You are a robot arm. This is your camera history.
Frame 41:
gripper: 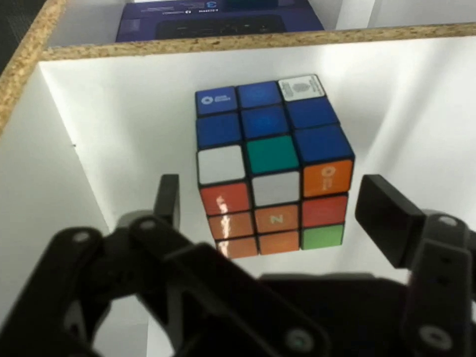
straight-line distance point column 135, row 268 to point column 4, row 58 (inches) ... 51.7
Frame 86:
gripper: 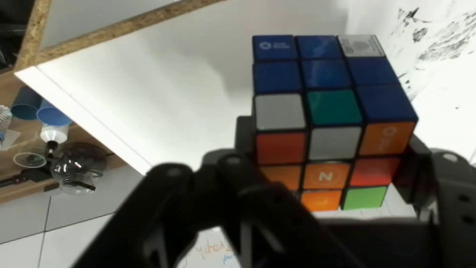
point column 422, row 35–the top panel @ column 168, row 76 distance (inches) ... 6.6
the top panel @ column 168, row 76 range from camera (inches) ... 8.9
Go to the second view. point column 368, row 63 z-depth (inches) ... 5.9
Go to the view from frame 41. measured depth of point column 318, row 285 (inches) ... 3.7
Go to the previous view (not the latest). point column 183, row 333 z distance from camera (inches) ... 3.8
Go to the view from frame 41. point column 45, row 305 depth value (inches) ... 3.0
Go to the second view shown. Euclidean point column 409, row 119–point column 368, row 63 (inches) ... 1.3
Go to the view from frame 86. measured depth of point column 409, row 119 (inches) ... 5.0
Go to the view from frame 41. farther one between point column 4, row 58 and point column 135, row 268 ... point column 4, row 58
